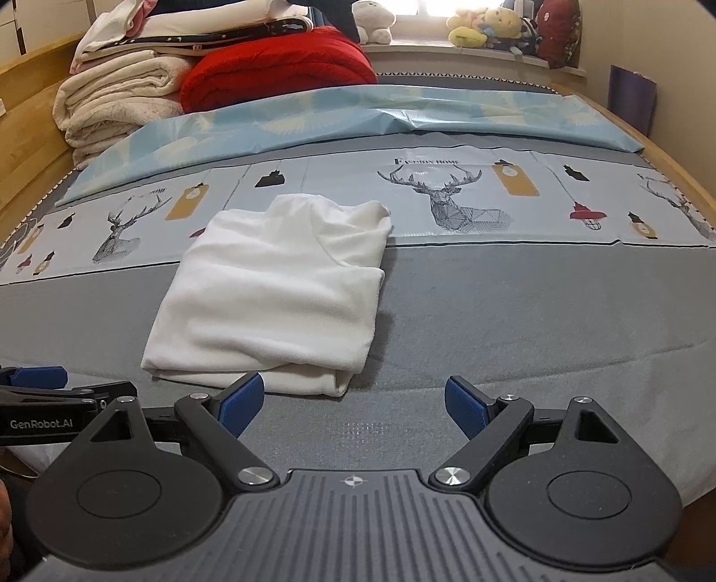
Estimate how far from the lens the surface at (501, 329) is. [cm] Just the number. 32.6
Estimate how far from the lens the garment at pixel (278, 295) is. [cm] Just the number. 31.4
Estimate how far from the lens the surface at (544, 74) is. [cm] Just the number. 104.7
Estimate how far from the lens the surface at (420, 267) is. [cm] Just the number. 39.8
Estimate how far from the lens the surface at (129, 204) is. [cm] Just the number. 62.0
Estimate how far from the lens the surface at (482, 459) is. [cm] Just the number. 6.4
Which is nearer to us in this shot, the surface at (120, 199) or the surface at (103, 125)? surface at (120, 199)
